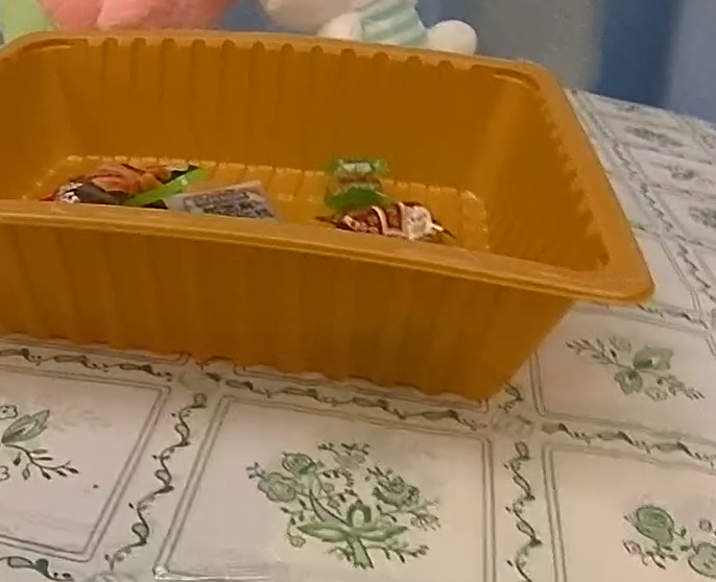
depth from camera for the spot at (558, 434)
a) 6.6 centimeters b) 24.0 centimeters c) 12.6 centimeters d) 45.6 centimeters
b
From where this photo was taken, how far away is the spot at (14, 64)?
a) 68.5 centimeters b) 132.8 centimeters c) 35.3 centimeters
c
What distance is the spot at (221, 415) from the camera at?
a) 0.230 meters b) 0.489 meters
a
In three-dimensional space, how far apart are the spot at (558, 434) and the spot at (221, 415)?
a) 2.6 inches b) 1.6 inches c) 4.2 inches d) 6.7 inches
c
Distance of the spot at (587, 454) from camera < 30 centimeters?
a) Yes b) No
a
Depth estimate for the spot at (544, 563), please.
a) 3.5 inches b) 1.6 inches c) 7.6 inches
c
